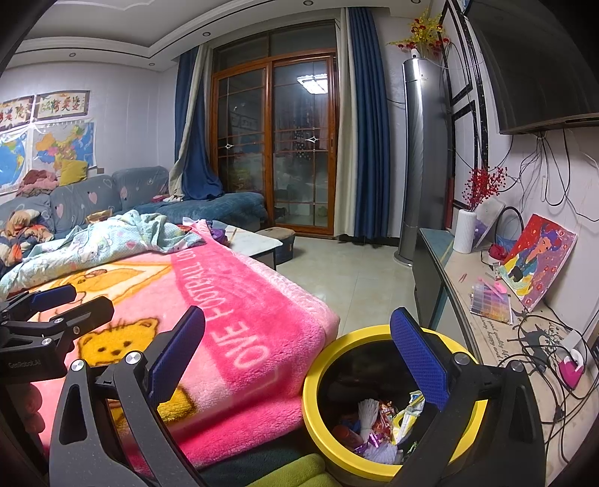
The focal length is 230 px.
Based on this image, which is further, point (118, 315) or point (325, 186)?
point (325, 186)

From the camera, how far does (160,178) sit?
2.738m

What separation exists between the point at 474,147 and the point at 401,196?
96.5cm

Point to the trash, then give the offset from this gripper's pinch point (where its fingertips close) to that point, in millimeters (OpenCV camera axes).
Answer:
(378,427), offset (164, 333, 208)

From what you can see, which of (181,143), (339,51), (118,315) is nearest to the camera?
(118,315)

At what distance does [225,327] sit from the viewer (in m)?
0.306

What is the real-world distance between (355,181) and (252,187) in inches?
53.29

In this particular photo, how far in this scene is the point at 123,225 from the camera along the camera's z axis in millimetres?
591

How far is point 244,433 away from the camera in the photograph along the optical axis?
7.25 inches

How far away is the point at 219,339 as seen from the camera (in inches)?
11.03

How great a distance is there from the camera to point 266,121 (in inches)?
94.31

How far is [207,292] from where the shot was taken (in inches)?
15.57

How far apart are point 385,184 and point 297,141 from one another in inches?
45.19

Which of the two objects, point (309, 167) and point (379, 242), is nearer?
point (379, 242)

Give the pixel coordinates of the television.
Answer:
(539, 64)

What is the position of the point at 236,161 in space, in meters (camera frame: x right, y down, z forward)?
(-0.787, -1.086, 2.756)

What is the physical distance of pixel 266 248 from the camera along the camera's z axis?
1038mm

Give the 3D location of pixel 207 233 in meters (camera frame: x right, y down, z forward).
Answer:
(-0.344, -0.046, 0.833)

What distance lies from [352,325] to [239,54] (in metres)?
3.371
